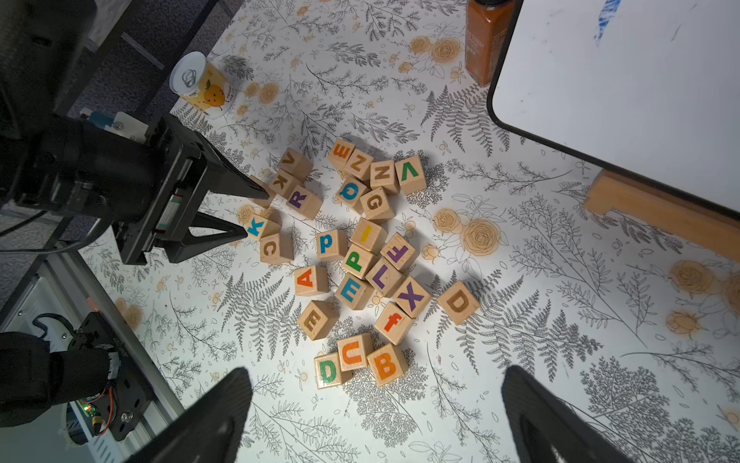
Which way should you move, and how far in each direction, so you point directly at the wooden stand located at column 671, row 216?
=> 227 millimetres right; 11 millimetres up
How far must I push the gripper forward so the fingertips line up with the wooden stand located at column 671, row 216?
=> around 122 millimetres
